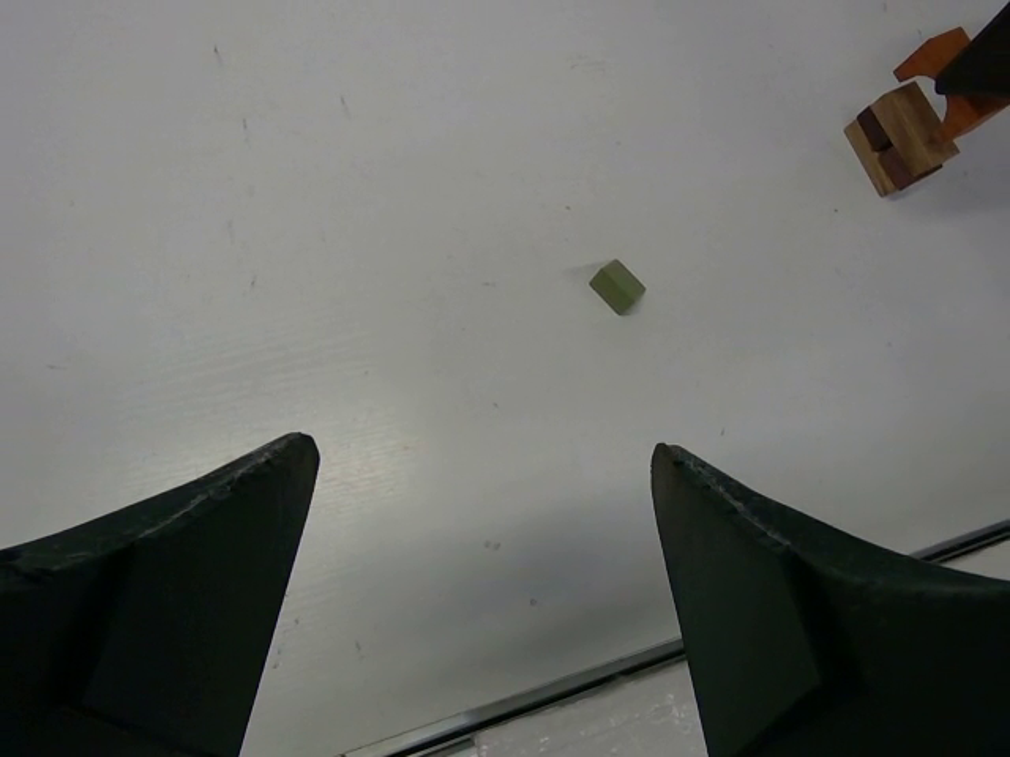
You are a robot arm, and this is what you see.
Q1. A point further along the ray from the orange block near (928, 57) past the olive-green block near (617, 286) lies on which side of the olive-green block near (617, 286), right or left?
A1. left

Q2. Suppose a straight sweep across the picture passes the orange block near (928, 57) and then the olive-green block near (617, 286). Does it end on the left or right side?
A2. left

